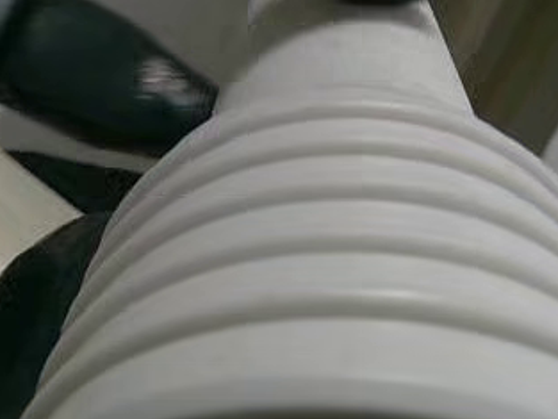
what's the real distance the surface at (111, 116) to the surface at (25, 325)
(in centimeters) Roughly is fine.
That's roughly 7 cm.

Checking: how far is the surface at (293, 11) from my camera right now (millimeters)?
That's 91 mm.

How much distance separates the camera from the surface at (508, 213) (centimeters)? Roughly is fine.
I'd estimate 6 cm.

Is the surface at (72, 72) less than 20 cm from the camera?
Yes

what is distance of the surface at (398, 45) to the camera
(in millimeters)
77 mm.

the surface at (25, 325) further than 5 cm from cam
Yes

